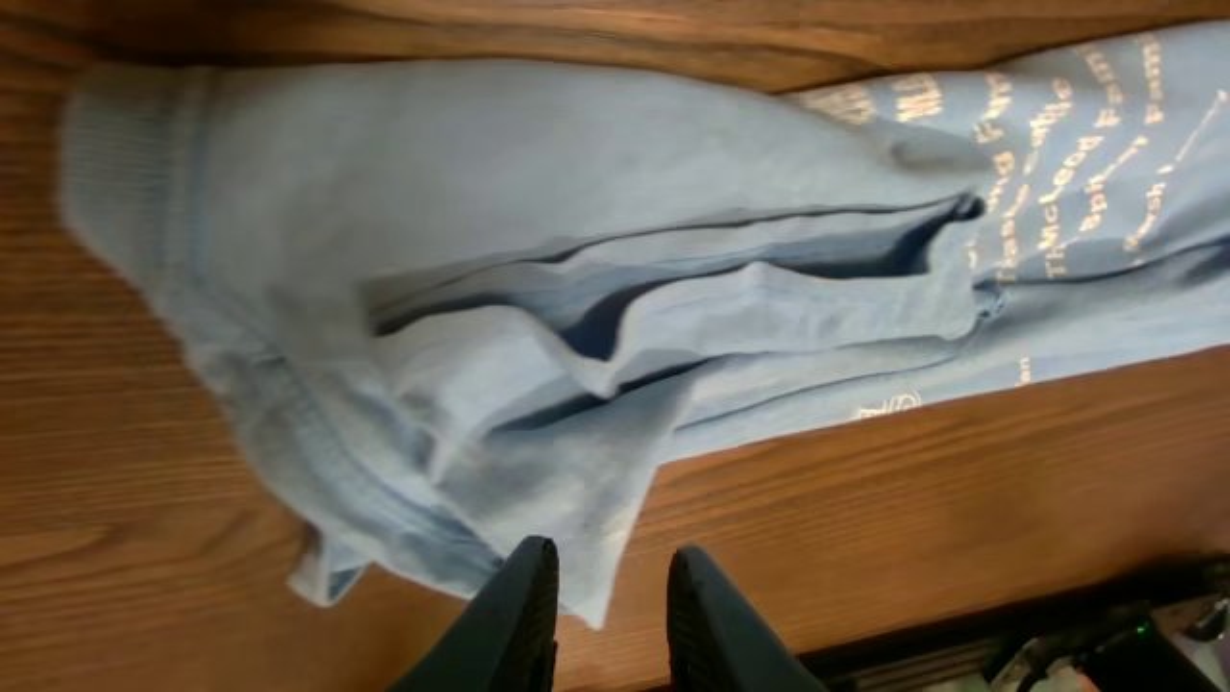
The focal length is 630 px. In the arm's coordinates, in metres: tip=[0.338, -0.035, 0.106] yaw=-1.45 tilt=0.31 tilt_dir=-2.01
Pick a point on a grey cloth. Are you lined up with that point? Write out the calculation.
Grey cloth: at (519, 279)
Going straight down, the gripper lands at: (523, 275)
Offset right in the picture ~ -0.001 m
Offset up in the picture ~ -0.002 m
Picture right, in the arm's axes = (cos(yaw), sin(yaw)) = (cos(-1.45), sin(-1.45)) = (0.121, -0.993)
Picture up, in the arm's axes = (-sin(yaw), cos(yaw)) = (0.993, 0.121)
Move = offset right * picture right + offset up * picture up = -0.001 * (0.121, -0.993) + (-0.002) * (0.993, 0.121) = (-0.002, 0.001) m
Goal = tip + move = (0.338, -0.035) + (-0.002, 0.001) = (0.336, -0.034) m
Distance to move = sqrt((-0.002)**2 + 0.001**2) = 0.002 m
Lined up (within 0.02 m)? 0.002 < 0.02, so yes
